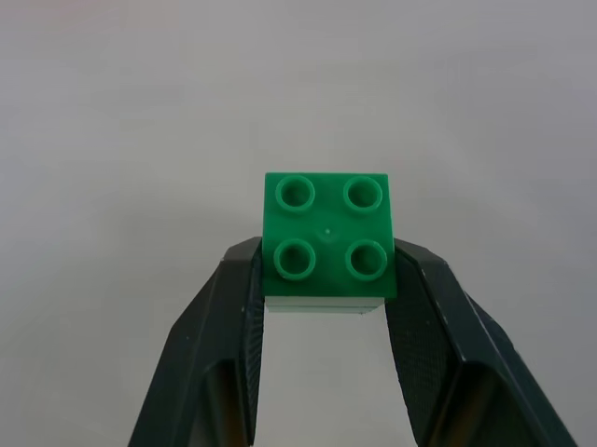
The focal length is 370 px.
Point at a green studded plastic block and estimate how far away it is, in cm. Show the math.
Pixel: (328, 239)
Edge pixels: (263, 234), (392, 236)
Span in the image = √((392 - 263)² + (236 - 234)²) = 129 px
True span ≈ 3.1 cm
Depth = focal length · true span / span in the image = 370 · 3.1 / 129 = 8.9 cm
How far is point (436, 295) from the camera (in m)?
0.067
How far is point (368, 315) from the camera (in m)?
0.077
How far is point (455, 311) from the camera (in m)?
0.064
